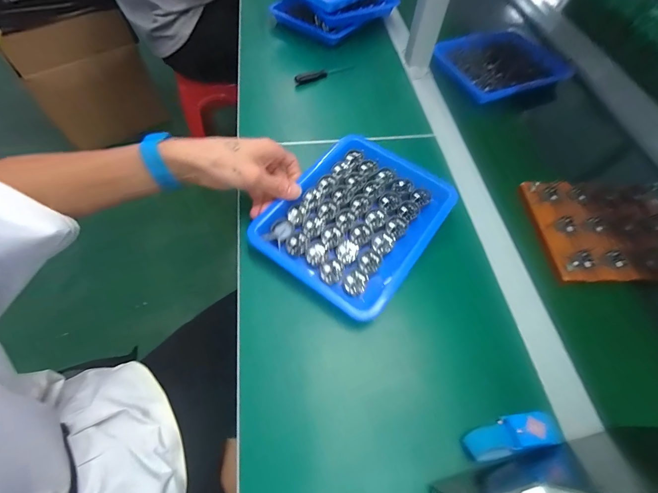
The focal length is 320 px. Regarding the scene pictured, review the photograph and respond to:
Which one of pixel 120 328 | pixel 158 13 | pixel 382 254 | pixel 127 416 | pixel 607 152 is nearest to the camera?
pixel 382 254

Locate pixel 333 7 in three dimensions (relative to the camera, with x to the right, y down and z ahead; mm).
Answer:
(8, -426, 560)

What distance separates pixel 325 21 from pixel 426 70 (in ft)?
0.687

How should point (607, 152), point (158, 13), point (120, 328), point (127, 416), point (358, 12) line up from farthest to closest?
point (120, 328) → point (607, 152) → point (158, 13) → point (358, 12) → point (127, 416)

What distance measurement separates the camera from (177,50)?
3.341 feet

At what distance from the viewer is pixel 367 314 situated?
12.67 inches

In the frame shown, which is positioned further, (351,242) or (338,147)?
(338,147)

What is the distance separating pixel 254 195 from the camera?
385mm

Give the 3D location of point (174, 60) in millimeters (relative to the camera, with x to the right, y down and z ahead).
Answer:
(-518, -625, 1056)

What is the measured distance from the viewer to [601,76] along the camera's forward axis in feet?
3.296

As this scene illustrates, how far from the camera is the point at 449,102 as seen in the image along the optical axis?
581mm

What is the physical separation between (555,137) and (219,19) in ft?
3.843

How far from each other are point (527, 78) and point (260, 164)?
519 millimetres

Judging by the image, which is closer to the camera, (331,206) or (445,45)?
(331,206)

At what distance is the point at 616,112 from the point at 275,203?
1201 mm

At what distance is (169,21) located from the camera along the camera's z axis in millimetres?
942

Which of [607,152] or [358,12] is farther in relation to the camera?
[607,152]

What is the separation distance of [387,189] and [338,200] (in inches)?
2.62

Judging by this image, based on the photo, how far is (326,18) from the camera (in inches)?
22.75

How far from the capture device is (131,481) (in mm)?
372

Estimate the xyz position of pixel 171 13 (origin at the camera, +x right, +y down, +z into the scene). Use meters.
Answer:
(-0.463, -0.687, 0.926)

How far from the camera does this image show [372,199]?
398 millimetres

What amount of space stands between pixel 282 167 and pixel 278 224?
71mm
